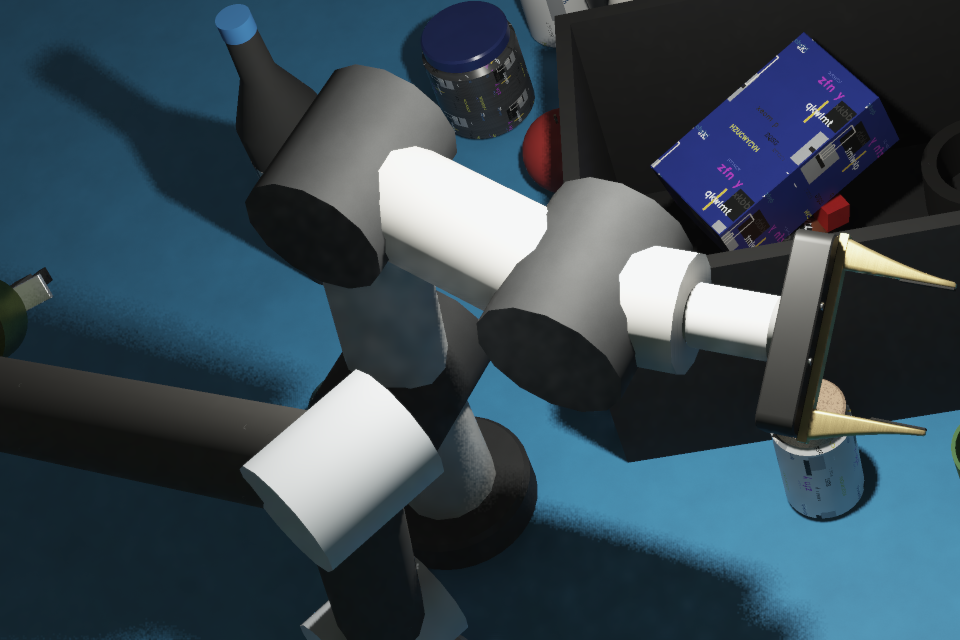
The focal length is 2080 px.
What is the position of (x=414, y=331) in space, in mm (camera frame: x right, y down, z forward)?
(-46, 8, 1473)

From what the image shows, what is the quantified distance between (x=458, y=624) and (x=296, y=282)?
20.37 inches

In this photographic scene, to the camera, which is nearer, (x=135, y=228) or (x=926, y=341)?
(x=926, y=341)

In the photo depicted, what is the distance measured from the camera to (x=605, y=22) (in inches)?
67.11

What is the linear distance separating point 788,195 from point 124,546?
0.63m

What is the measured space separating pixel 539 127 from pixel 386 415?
0.70 metres

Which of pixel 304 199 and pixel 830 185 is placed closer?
pixel 304 199

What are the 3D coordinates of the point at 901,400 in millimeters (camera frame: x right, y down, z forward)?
(330, 63, 1629)

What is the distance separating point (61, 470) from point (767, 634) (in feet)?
2.15

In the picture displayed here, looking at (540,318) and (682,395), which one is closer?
(540,318)

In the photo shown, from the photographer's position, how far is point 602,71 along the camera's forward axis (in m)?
1.75

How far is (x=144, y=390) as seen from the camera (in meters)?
1.31

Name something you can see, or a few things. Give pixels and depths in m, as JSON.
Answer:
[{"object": "box", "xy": [776, 149], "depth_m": 1.636}, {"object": "cube", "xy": [833, 213], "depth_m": 1.669}]

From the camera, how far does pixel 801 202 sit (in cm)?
165.3

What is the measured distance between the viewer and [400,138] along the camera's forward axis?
1.35m

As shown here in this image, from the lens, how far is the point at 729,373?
5.250ft

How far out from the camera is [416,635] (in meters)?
1.46

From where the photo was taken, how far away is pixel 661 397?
162.2 cm
